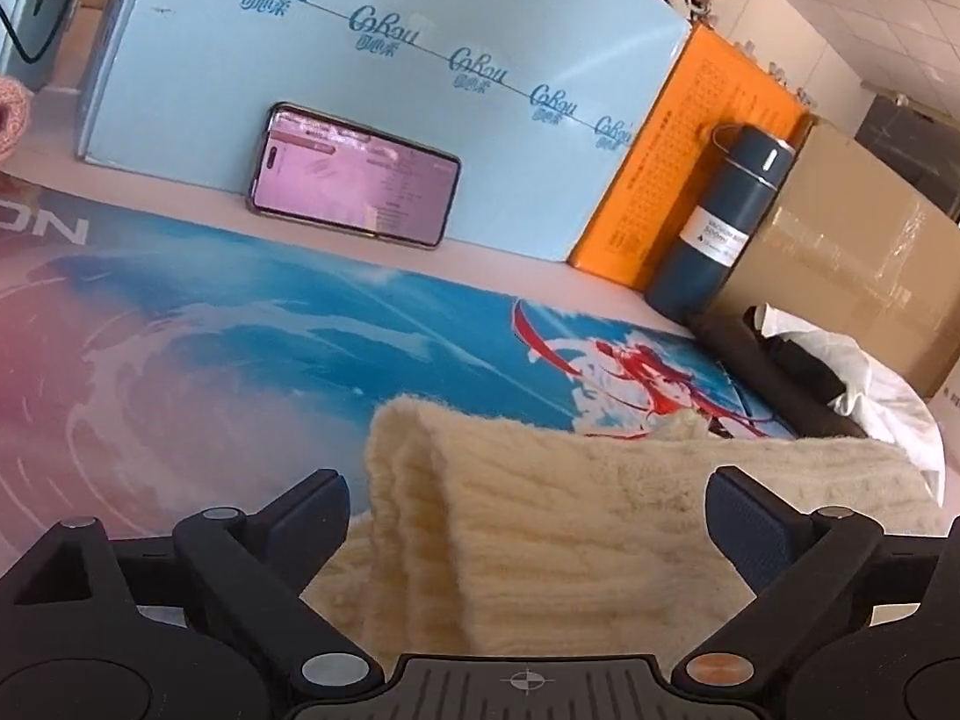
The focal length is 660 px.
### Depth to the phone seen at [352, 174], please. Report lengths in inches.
17.5 in

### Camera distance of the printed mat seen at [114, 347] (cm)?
21.7 cm

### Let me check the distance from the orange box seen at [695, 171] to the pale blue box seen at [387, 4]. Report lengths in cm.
40.0 cm

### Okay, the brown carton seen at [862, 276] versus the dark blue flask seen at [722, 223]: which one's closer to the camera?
the dark blue flask

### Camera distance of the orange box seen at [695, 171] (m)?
0.688 m

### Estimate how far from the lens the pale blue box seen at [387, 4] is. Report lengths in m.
0.404 m

